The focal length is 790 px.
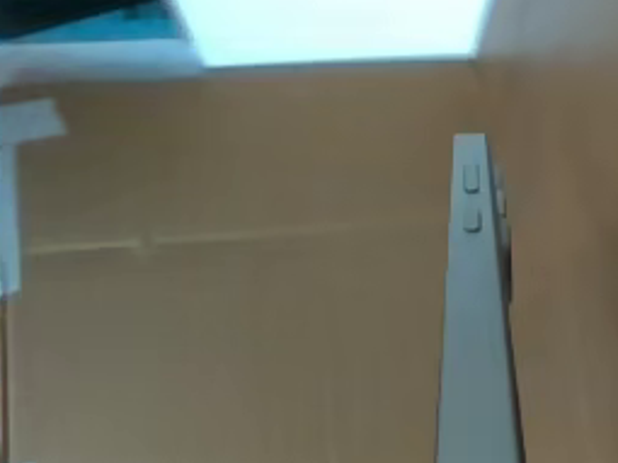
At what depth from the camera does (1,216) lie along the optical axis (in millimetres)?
1038

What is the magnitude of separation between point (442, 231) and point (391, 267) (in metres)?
0.079

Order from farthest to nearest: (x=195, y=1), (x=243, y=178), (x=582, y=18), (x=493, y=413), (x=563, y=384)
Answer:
(x=243, y=178), (x=195, y=1), (x=563, y=384), (x=582, y=18), (x=493, y=413)

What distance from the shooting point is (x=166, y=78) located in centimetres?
104.6

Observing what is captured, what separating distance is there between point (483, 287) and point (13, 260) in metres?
0.984

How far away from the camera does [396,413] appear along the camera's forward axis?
3.048 feet

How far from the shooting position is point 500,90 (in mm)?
851

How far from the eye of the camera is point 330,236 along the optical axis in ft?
3.227

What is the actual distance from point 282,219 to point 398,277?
0.160 m

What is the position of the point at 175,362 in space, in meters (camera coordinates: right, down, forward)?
(-0.152, 0.156, 0.970)

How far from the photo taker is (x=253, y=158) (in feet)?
3.325

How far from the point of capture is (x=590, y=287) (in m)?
0.545

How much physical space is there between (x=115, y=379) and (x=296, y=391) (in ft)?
0.699

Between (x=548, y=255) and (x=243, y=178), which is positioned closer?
(x=548, y=255)

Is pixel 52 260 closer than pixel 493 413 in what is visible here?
No

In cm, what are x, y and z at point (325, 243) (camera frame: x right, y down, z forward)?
(2.5, 1.6, 98.2)

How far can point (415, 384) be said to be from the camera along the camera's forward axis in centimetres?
93.5
